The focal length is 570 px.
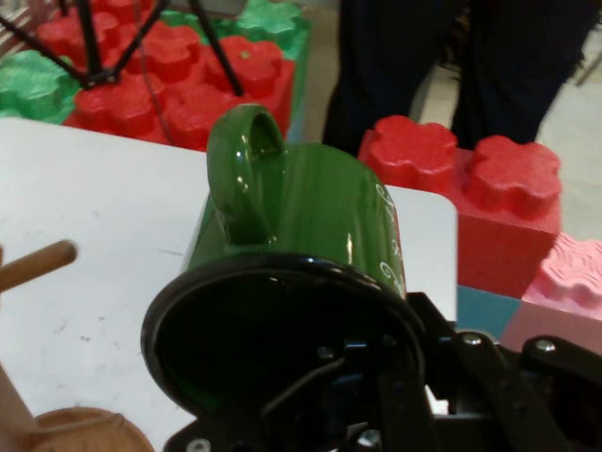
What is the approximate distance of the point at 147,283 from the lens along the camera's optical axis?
0.58 meters

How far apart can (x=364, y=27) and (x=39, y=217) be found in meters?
0.57

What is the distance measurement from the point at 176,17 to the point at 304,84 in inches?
11.25

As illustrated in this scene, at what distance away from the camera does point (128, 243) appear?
2.009ft

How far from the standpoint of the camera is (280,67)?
991 mm

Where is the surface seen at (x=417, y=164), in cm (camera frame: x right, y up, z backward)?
(16.2, 8.6, -79.8)

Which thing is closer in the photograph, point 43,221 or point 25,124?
point 43,221

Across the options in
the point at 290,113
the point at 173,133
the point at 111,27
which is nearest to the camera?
the point at 173,133

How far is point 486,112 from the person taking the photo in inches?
37.21

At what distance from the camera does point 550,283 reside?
892 millimetres

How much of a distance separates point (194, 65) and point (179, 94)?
10.3 cm

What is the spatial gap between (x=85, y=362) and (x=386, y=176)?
46.6cm

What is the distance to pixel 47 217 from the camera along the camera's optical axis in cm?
63.1

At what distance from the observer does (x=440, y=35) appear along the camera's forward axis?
2.987 ft

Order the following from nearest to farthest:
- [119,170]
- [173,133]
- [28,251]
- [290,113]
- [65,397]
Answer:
[65,397] → [28,251] → [119,170] → [173,133] → [290,113]

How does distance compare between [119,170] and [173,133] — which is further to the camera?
[173,133]

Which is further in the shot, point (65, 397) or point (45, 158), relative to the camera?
point (45, 158)

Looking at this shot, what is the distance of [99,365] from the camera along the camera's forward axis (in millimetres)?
513

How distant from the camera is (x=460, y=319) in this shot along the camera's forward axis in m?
0.97

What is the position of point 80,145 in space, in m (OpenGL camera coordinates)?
(-0.276, 0.100, -0.717)

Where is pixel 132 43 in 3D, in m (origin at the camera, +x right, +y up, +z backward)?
(-0.252, 0.270, -0.853)

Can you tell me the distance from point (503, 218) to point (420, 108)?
1.471 ft

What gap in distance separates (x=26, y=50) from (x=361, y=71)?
0.58 metres
